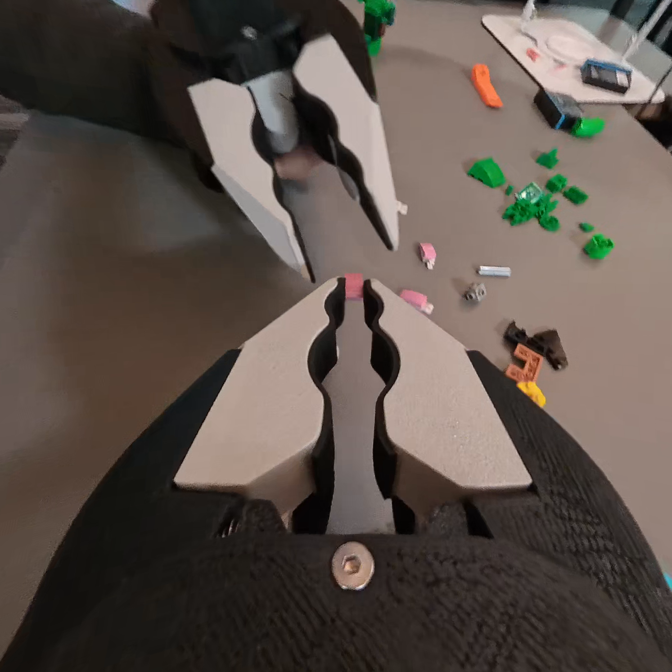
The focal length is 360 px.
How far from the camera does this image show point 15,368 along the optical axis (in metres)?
0.185

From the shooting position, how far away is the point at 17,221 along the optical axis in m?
0.229

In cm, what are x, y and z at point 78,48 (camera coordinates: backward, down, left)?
(-24.3, -19.5, 17.3)

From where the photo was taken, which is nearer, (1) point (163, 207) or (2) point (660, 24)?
(1) point (163, 207)

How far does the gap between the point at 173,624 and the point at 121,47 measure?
0.324 m

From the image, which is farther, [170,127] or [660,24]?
[660,24]

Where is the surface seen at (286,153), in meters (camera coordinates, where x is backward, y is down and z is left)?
(-0.213, -0.110, 0.029)

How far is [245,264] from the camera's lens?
0.227 metres

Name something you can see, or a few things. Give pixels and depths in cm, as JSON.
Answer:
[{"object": "grey table", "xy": [64, 349], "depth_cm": 19.2}]

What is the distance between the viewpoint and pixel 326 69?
0.156 metres

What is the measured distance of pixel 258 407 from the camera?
82 millimetres

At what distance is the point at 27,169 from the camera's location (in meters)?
0.252

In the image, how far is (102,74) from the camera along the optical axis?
248mm

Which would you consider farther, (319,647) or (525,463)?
(525,463)

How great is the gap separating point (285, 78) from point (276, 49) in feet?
0.050

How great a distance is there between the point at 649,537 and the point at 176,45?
12.24 inches

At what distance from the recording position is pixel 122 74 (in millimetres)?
247

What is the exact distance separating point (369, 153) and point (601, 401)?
186 mm
